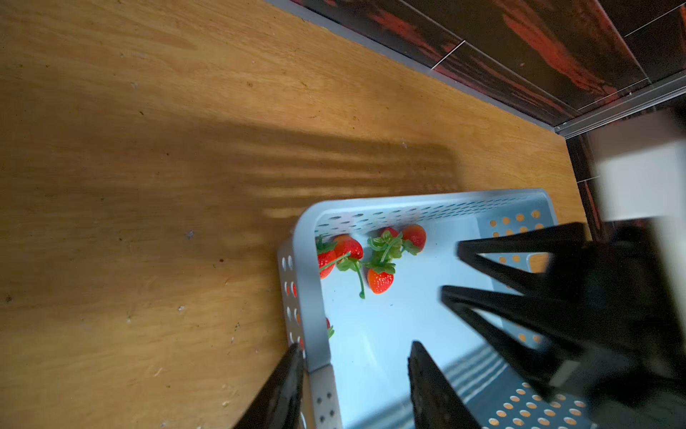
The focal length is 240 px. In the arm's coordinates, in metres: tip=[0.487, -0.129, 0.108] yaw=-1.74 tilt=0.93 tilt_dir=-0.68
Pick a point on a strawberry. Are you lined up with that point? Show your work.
Strawberry: at (379, 280)
Going straight down, the gripper lands at: (347, 351)
Gap right in the image ~ 0.085 m
Gap up in the image ~ 0.031 m
Image right, in the arm's axes = (cos(yaw), sin(yaw)) = (cos(-1.74), sin(-1.74)) = (-0.168, -0.986)
Image up, in the arm's axes = (-sin(yaw), cos(yaw)) = (0.986, -0.168)
Move = gap right * image right + gap up * image up = 0.085 * (-0.168, -0.986) + 0.031 * (0.986, -0.168) = (0.016, -0.089) m
New position = tip + move = (0.487, -0.129) + (0.016, -0.089) = (0.503, -0.218) m
Distance to move = sqrt(0.016**2 + (-0.089)**2) = 0.090 m
Lined up (within 0.02 m)? 0.090 >= 0.02, so no
